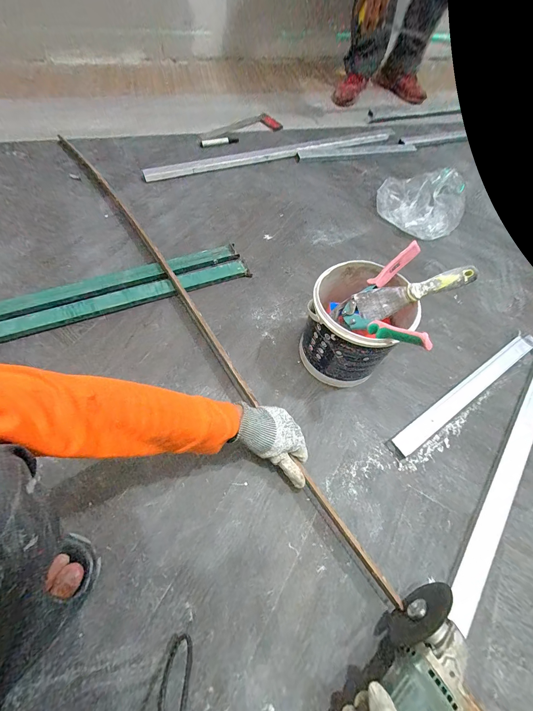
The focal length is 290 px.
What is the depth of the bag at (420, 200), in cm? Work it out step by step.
Edge pixels: (375, 203), (465, 203)
Physical size across the view ≈ 26.6 cm
Apparent size = 465 - 375 = 90 px
Distance from the camera = focal length · physical size / apparent size = 290 · 26.6 / 90 = 85.7 cm
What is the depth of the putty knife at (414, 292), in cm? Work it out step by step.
Edge pixels: (356, 307), (477, 276)
Physical size across the view ≈ 21.3 cm
Apparent size = √((477 - 356)² + (307 - 276)²) = 125 px
Distance from the camera = focal length · physical size / apparent size = 290 · 21.3 / 125 = 49.4 cm
